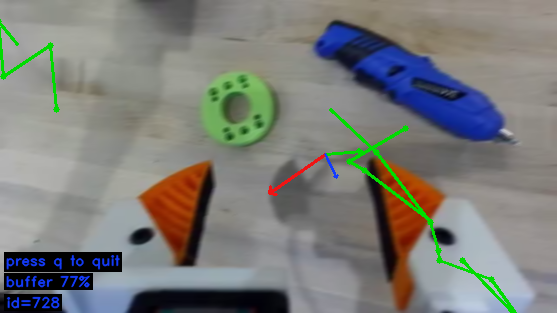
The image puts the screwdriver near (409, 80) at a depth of 32 cm.
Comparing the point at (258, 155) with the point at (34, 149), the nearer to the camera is the point at (258, 155).
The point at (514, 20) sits 34 cm from the camera.
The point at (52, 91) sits 44 cm from the camera.
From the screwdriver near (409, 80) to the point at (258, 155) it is 19 cm.
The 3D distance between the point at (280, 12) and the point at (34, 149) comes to 39 cm.
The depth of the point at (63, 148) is 44 cm.
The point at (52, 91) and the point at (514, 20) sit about 58 cm from each other.
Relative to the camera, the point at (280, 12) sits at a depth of 39 cm.
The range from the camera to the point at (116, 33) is 43 cm.
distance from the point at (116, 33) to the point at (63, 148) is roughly 17 cm
